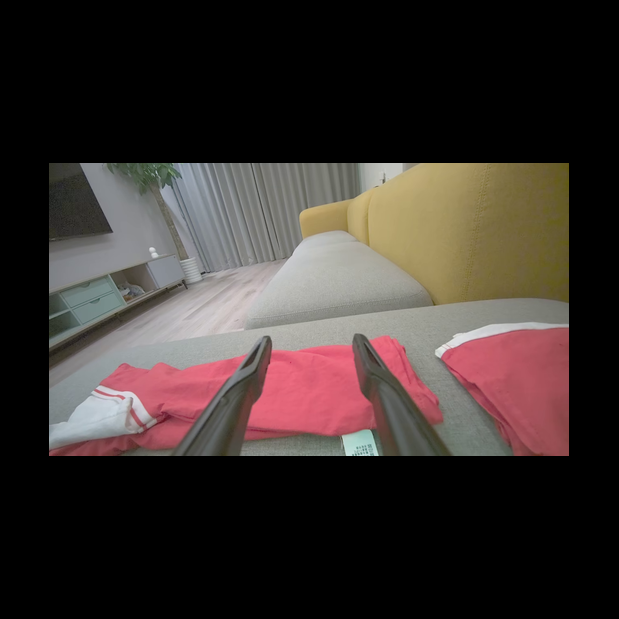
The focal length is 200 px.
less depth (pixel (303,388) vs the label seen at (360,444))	The label seen at (360,444).
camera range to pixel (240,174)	3036mm.
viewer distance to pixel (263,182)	3075mm.
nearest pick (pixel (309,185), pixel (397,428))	Pixel (397,428).
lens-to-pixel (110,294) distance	1794mm.
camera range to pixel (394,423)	62mm.
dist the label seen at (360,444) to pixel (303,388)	76mm.
